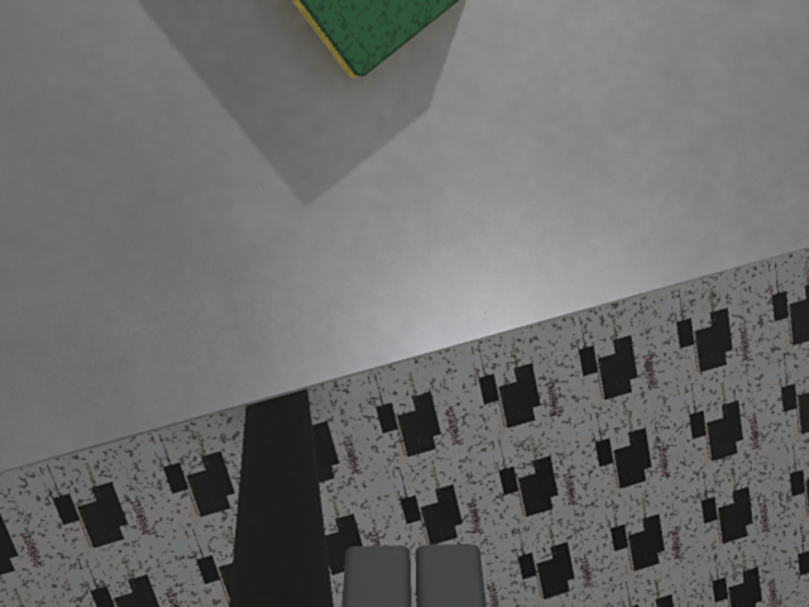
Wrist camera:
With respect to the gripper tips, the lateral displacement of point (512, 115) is 2 in right.
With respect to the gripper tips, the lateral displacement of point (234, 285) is 3 in left.
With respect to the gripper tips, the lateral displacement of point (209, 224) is 3 in left.
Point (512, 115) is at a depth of 14 in.
